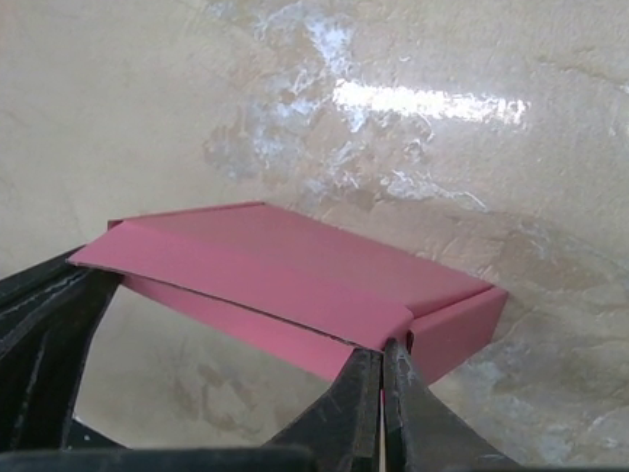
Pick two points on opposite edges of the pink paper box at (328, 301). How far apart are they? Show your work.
True span: about 14.1 cm
Opposite edges: (112, 223), (473, 354)
Span in the image = sqrt((473 - 112)^2 + (354 - 223)^2) = 384 px
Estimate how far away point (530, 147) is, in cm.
21.4
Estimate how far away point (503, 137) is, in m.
0.218
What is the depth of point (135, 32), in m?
0.307
